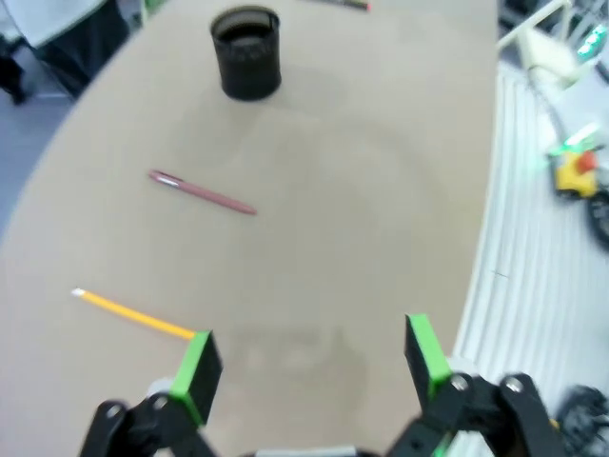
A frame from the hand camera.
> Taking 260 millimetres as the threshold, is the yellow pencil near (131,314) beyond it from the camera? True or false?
true
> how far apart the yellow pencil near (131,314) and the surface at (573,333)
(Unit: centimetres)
Somewhere around 70.7 centimetres.
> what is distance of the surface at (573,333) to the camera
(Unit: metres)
Approximately 0.484 metres.
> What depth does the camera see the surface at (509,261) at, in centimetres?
Estimated at 51.9 centimetres.
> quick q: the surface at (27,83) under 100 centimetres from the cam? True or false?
false
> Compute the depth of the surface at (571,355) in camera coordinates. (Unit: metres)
0.473 metres.
